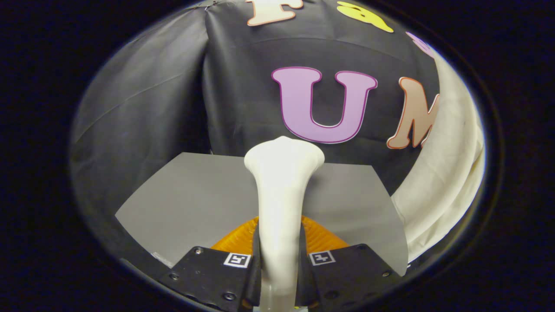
What depth would a depth sensor at the camera report for the grey table @ (190,199)? Report lengths in inches. A rough figure will do. Digits only.

8

What depth would a depth sensor at the camera report for the point at (260,83)? Report lengths in inches. A rough figure will do. Digits only.

16

What depth would a depth sensor at the camera report for the point at (318,207)? Report lengths in inches. A rough figure will do. Digits only.

7

